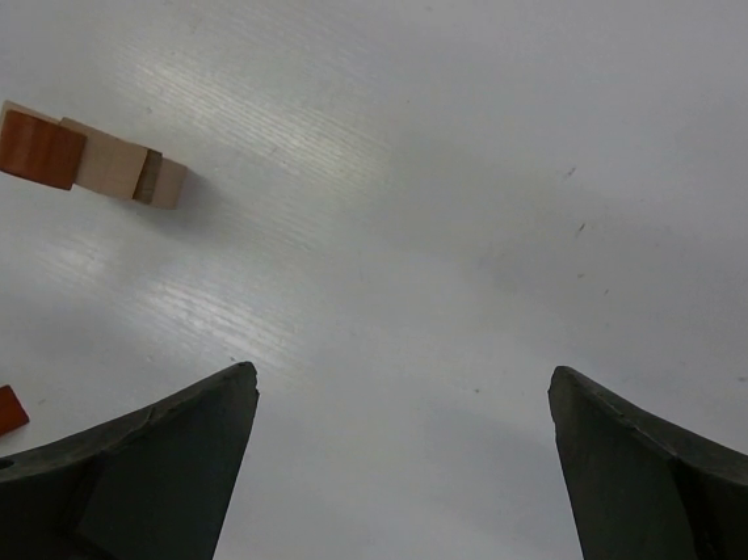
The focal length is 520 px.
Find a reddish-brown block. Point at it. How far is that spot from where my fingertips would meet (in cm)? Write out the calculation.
Where the fingertips would meet: at (401, 376), depth ≈ 14.9 cm
Reddish-brown block: at (40, 151), depth ≈ 24.7 cm
Ahead = object depth - fingertip depth = 24.7 - 14.9 = 9.8 cm
Right of the fingertips ≈ -17.9 cm
Down from the fingertips ≈ -9.6 cm
Distance = √(ahead² + right² + down²) = √(9.8² + (-17.9)² + (-9.6)²) = 22.6 cm
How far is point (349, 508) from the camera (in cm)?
35.1
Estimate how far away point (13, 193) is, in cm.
33.4
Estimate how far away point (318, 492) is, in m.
0.35
